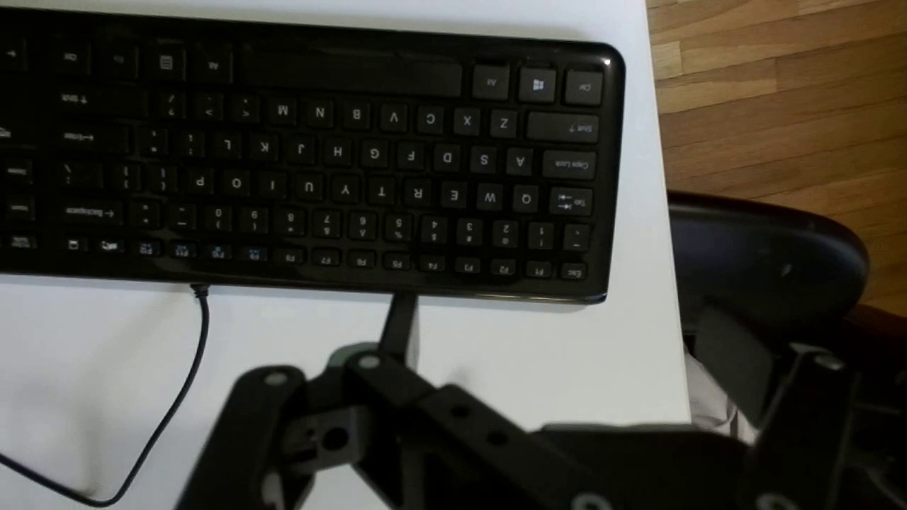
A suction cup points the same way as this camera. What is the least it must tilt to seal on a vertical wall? 79°
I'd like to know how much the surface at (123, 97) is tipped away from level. 4°
